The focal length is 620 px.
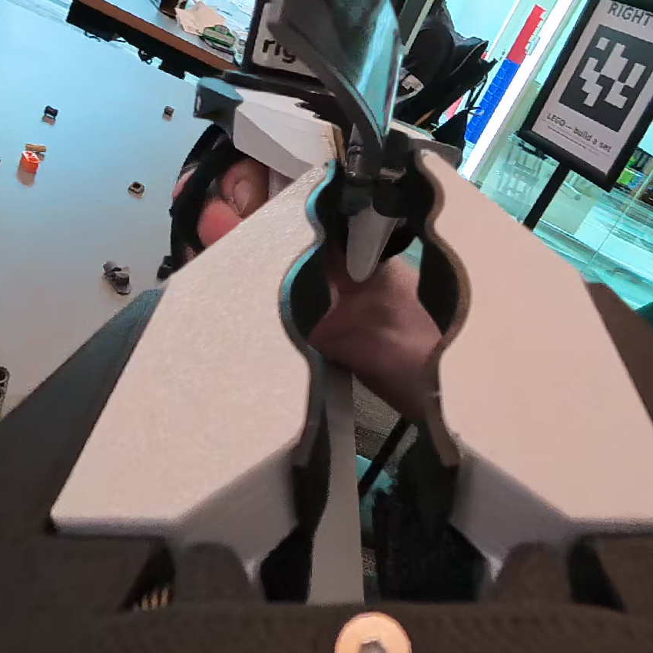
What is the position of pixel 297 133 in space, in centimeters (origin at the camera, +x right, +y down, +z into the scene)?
(-0.8, -5.8, 17.5)

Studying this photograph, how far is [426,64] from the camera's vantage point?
1890mm

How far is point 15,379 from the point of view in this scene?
272mm

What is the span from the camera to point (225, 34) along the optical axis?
1691mm

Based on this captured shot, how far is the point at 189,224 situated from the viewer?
0.233 metres

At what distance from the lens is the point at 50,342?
29.6 cm

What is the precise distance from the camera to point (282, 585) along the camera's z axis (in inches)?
9.85

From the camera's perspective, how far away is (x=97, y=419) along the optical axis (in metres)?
0.078

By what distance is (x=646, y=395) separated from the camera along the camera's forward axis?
76 mm

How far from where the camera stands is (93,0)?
1562 millimetres
